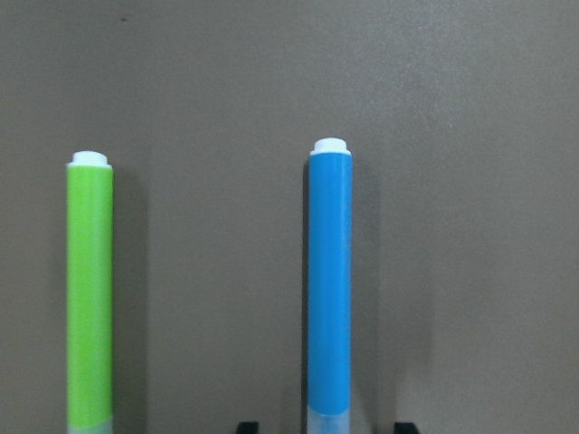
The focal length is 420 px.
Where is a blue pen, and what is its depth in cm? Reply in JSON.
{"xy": [330, 160], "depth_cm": 14.8}
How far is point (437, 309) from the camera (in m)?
0.160
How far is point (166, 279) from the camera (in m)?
0.160
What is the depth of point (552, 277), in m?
0.160
